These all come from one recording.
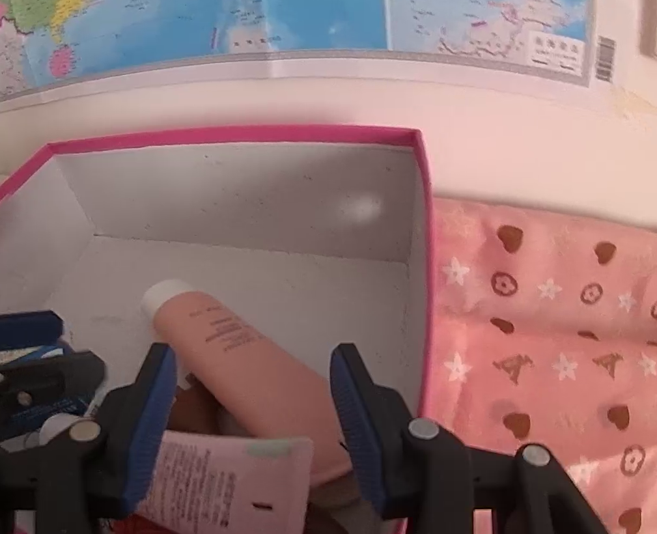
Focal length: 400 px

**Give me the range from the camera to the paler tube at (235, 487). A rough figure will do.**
Close to 0.12 m.

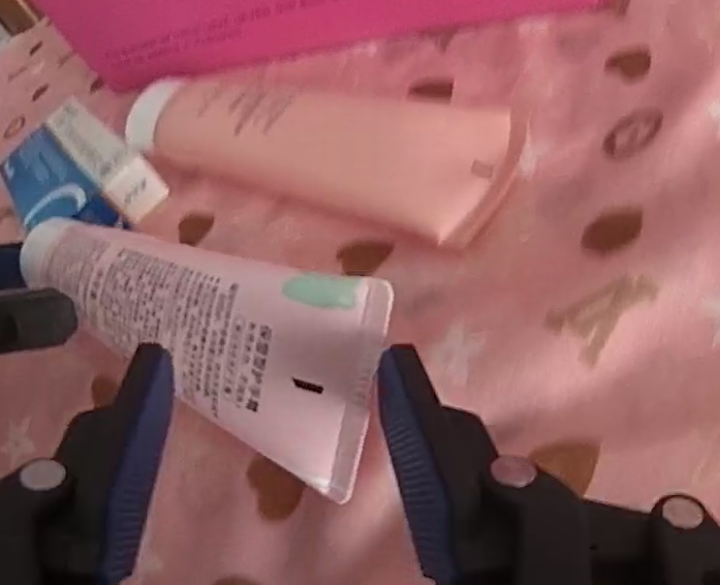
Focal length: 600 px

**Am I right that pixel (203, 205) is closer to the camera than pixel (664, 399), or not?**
no

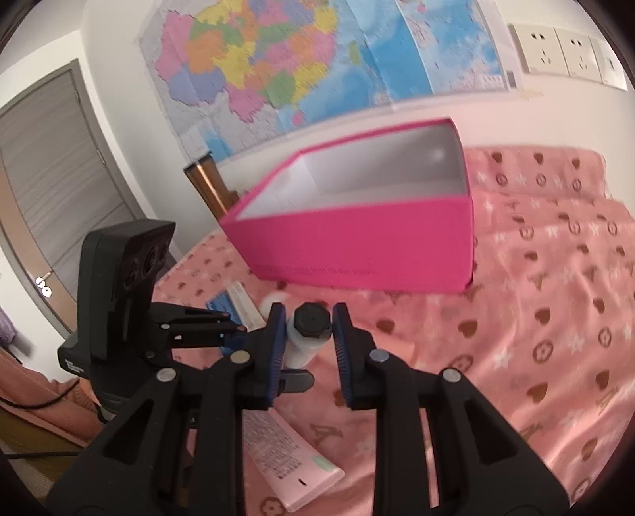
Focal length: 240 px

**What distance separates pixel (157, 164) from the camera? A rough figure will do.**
It's 0.93 m away.

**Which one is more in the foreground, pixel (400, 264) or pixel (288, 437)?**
I'd say pixel (288, 437).

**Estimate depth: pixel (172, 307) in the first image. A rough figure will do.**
0.22 m, roughly.

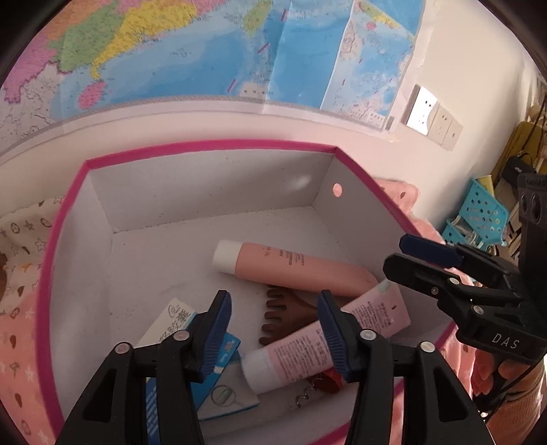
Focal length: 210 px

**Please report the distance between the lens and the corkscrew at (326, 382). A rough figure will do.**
Around 0.15 m.

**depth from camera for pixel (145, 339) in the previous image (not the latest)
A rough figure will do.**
Maybe 0.13 m.

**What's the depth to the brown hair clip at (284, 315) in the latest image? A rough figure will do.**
0.19 m, roughly.

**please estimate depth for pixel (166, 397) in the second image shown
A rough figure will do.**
About 0.11 m from the camera.

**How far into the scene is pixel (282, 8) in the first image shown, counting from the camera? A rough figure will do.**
Approximately 0.21 m.

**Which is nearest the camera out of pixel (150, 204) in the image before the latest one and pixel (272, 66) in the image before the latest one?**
Should be pixel (272, 66) in the image before the latest one.

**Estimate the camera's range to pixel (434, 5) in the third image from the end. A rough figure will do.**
Its depth is about 0.23 m.

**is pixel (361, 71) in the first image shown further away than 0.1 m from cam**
yes

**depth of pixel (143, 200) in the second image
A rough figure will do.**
The camera is 0.24 m from pixel (143, 200) in the second image.

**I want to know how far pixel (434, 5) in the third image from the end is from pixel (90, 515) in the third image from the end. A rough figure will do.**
I get 0.23 m.

